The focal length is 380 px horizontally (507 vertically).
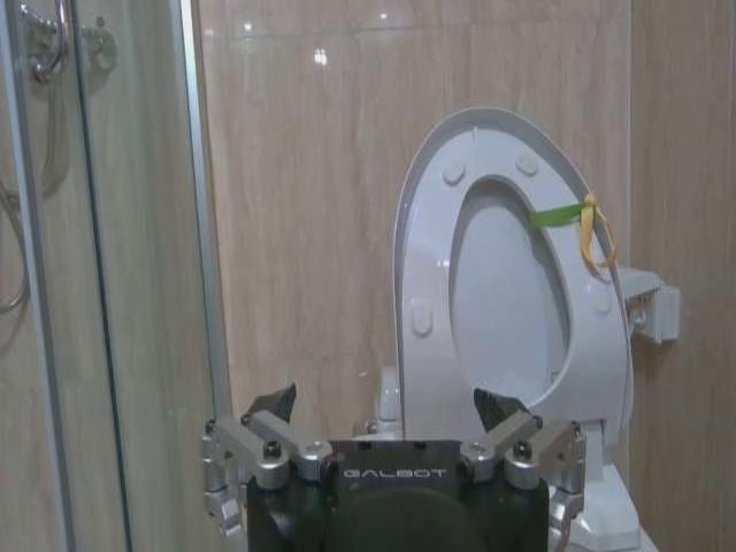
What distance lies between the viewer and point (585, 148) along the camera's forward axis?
955mm

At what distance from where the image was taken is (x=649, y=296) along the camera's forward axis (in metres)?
0.854

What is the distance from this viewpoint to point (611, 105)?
952mm

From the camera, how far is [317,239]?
94.0 centimetres

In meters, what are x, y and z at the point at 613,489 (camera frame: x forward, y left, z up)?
(0.630, -0.407, -0.262)

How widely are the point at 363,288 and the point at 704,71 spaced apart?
80.5 centimetres

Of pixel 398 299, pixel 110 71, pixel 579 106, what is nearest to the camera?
pixel 398 299

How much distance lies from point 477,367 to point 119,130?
2.944 ft

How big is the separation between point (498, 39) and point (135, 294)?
991mm

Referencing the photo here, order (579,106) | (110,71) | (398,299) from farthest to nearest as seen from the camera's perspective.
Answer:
1. (579,106)
2. (110,71)
3. (398,299)

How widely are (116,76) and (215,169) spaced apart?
0.854ft

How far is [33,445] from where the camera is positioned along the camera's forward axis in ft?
3.058

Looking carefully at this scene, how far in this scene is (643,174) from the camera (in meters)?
0.925

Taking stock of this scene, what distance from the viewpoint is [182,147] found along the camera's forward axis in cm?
88.0

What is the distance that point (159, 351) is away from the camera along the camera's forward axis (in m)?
0.849

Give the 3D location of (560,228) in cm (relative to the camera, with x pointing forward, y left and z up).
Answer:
(62.8, -31.5, 6.9)

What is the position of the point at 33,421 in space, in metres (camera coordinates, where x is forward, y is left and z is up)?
(0.928, 0.845, -0.258)

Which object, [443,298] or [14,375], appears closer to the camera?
[443,298]

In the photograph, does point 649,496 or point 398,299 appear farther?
point 649,496

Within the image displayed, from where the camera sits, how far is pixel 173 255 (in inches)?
34.32

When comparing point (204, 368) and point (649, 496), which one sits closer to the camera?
point (204, 368)

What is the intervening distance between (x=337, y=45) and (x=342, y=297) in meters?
0.471

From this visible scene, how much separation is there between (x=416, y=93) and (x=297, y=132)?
1.004ft
